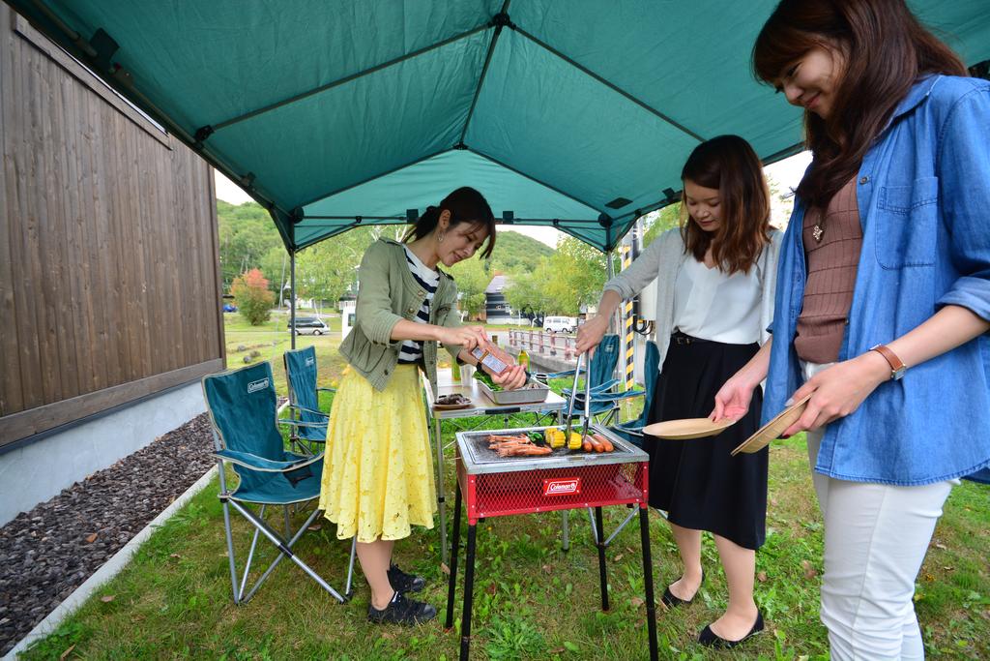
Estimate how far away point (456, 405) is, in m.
2.945
